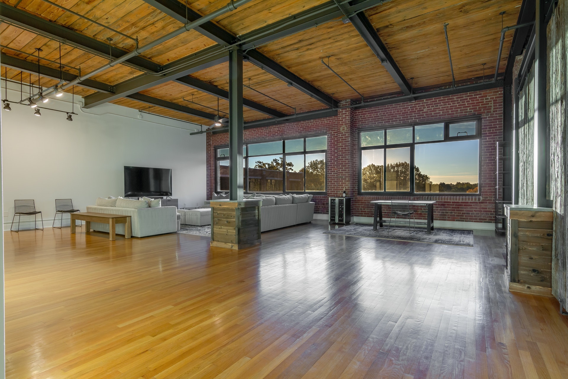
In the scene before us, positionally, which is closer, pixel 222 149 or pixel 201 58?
pixel 201 58

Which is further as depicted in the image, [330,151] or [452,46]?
[330,151]

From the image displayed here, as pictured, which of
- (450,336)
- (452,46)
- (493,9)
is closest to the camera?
(450,336)

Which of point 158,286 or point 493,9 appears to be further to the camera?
point 493,9

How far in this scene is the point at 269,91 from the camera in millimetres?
8383

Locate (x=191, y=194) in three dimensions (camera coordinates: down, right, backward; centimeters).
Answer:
(23, -388, -1229)

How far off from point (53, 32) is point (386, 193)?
8.44m

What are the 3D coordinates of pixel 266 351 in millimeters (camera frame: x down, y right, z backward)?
(1099, -118, -2002)

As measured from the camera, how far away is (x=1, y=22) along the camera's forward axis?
15.5 feet

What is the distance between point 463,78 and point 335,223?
503 cm

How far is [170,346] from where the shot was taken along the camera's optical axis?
205 centimetres

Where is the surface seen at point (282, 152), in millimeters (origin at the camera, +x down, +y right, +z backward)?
(-1399, -39, -11164)

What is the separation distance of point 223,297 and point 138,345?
0.97m

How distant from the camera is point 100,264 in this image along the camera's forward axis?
4176mm

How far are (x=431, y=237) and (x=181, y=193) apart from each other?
30.3ft

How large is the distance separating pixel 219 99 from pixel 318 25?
5189 mm

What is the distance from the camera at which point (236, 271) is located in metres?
3.84

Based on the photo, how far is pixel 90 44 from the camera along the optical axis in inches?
213

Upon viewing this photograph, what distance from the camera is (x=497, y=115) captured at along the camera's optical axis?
7.26 m

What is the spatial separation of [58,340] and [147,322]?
23.3 inches

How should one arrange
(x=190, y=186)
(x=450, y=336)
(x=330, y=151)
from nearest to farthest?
1. (x=450, y=336)
2. (x=330, y=151)
3. (x=190, y=186)

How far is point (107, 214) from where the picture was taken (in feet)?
21.7

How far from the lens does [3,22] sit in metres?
4.61
